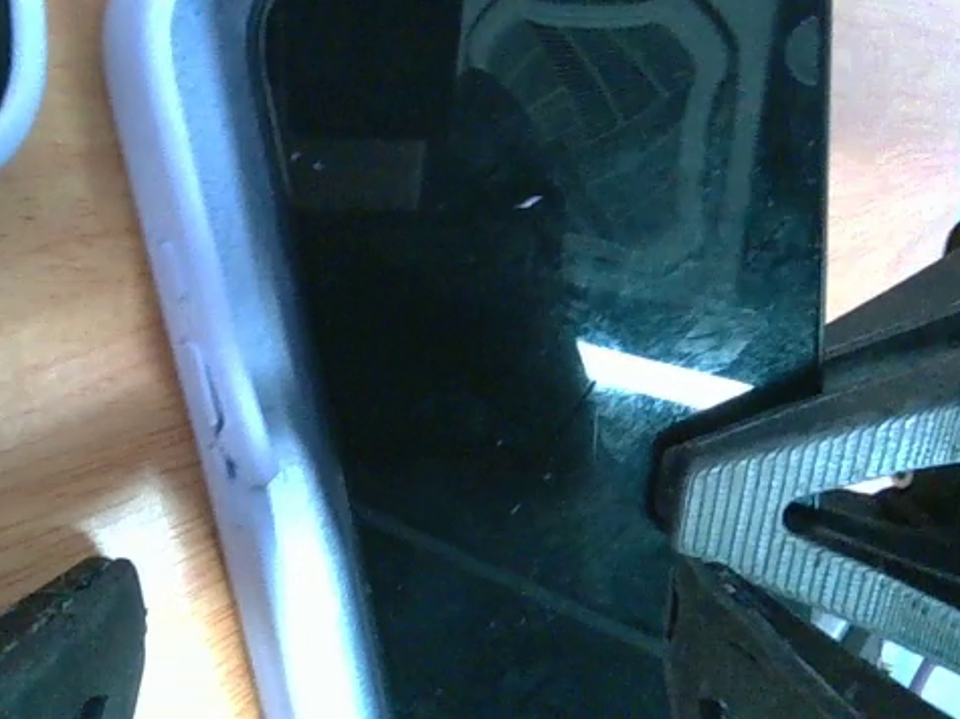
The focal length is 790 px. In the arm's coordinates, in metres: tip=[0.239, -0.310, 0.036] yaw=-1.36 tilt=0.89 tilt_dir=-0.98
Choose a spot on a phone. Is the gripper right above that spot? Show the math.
Phone: at (482, 198)
Spot straight below the gripper: (310, 563)
Gap right in the picture ~ 0.012 m
Gap up in the picture ~ 0.048 m
Picture right, in the arm's axes = (cos(yaw), sin(yaw)) = (cos(-1.36), sin(-1.36)) = (0.209, -0.978)
Picture up, in the arm's axes = (-sin(yaw), cos(yaw)) = (0.978, 0.209)
Move = gap right * picture right + gap up * picture up = 0.012 * (0.209, -0.978) + 0.048 * (0.978, 0.209) = (0.049, -0.002) m
Goal = tip + move = (0.239, -0.310) + (0.049, -0.002) = (0.288, -0.312) m
Distance to move = sqrt(0.049**2 + (-0.002)**2) = 0.049 m
Lined up (within 0.02 m)? 0.049 >= 0.02, so no
